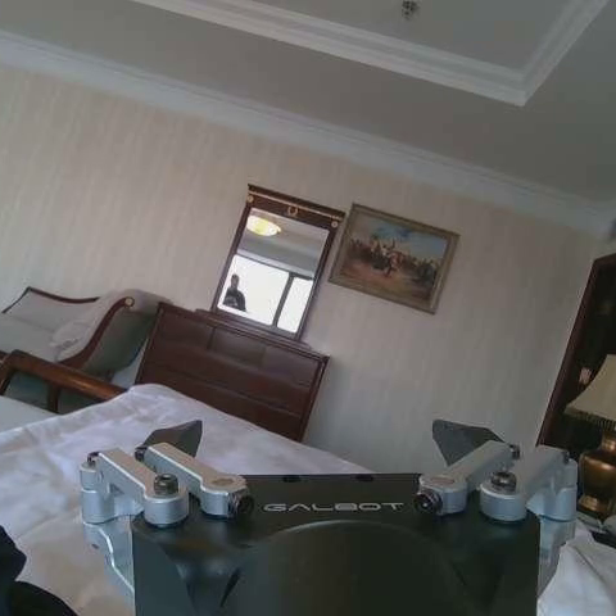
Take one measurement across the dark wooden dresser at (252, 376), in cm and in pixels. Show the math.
Real size ≈ 111.9 cm
Opposite edges: (149, 341), (314, 397)
Apparent size = √((314 − 149)² + (397 − 341)²) = 174 px
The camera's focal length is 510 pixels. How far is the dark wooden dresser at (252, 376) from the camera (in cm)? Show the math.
Distance = focal length × real size ÷ apparent size = 510 × 111.9 ÷ 174 = 328.0 cm
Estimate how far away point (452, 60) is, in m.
2.66
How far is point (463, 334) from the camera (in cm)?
356.1
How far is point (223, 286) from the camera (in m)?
3.68
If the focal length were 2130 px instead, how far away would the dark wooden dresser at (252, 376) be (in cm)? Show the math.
Distance = focal length × real size ÷ apparent size = 2130 × 111.9 ÷ 174 = 1369.8 cm
